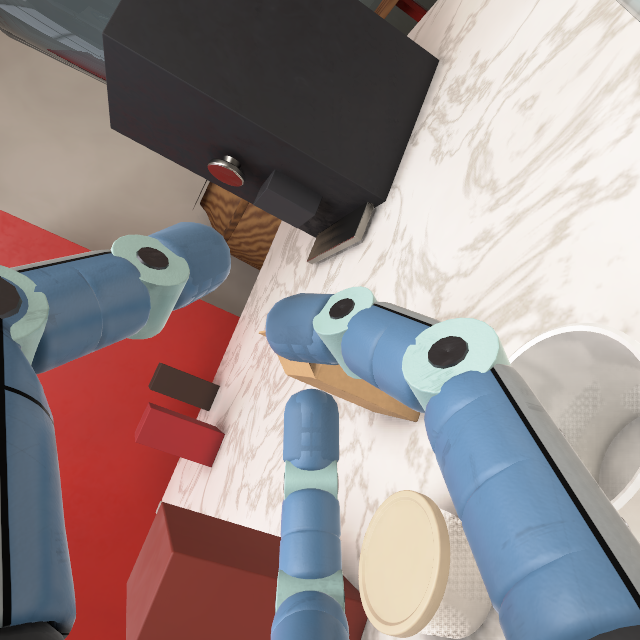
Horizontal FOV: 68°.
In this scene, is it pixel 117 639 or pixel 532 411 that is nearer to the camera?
pixel 532 411

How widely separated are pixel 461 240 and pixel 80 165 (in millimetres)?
2281

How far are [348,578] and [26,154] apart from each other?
2.449 m

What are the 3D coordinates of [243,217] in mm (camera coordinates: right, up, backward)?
(-311, 416, -1939)

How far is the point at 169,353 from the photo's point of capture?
5.457 ft

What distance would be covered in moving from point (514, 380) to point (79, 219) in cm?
253.6

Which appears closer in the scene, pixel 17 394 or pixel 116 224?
pixel 17 394

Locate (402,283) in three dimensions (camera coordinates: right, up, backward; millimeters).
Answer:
(107, 47, -619)

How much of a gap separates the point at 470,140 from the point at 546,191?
0.217m

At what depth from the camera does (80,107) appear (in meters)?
2.303

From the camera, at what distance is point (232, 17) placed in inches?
28.64

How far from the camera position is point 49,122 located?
2.249 m

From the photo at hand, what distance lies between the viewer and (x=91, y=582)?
5.018 feet

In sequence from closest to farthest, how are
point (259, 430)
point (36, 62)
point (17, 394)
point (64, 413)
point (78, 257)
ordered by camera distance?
point (17, 394) → point (78, 257) → point (259, 430) → point (64, 413) → point (36, 62)

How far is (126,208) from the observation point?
2.349 meters

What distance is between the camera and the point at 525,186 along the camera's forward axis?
1.536 feet

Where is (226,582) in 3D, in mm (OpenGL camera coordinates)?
(-72, -201, -365)

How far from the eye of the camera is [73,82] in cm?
229.9

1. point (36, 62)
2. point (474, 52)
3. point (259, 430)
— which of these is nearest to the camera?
point (474, 52)

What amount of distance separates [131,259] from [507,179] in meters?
0.489

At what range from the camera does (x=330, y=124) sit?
0.777 metres

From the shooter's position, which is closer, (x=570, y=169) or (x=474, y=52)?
(x=570, y=169)

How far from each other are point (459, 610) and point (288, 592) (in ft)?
0.740
